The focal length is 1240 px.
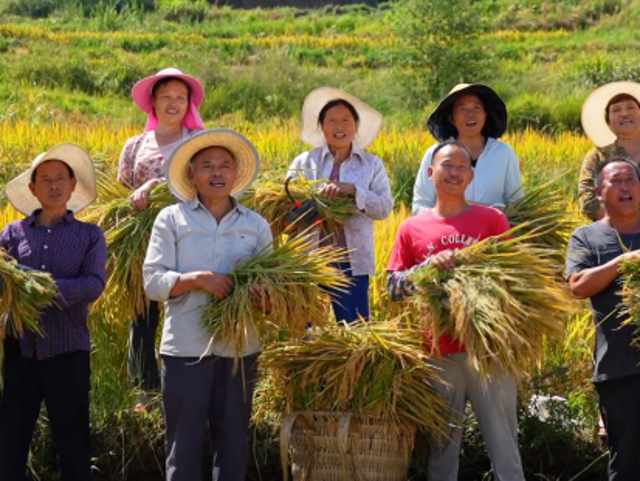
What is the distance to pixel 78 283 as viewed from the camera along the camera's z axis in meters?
4.49

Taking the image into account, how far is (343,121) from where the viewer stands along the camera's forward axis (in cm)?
519

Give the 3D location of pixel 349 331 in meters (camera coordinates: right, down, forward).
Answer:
(0.11, 0.34, 4.71)

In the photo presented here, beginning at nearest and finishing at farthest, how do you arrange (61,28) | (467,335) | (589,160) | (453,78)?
(467,335) → (589,160) → (453,78) → (61,28)

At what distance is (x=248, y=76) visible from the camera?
20.2 m

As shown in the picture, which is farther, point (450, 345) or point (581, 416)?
point (581, 416)

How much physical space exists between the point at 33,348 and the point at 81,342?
172 millimetres

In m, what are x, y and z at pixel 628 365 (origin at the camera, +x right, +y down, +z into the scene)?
(1.12, 0.45, 4.45)

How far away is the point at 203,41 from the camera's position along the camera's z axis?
29.5 meters

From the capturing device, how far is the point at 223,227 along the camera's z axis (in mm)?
4501

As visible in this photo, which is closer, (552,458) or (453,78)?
(552,458)

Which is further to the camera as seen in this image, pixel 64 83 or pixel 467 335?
pixel 64 83

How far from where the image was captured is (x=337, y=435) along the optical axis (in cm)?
471

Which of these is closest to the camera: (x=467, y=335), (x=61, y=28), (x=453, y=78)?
(x=467, y=335)

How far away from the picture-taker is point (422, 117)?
17.5 meters

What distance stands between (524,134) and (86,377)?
10063 mm

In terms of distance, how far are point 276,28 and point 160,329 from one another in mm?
28863

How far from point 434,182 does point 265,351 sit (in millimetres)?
924

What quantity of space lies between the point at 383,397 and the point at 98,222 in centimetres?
147

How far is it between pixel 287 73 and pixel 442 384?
1672 cm

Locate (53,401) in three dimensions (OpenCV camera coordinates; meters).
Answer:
(-0.97, 0.59, 4.56)

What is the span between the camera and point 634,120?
5.15 metres

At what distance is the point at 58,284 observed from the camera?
445cm
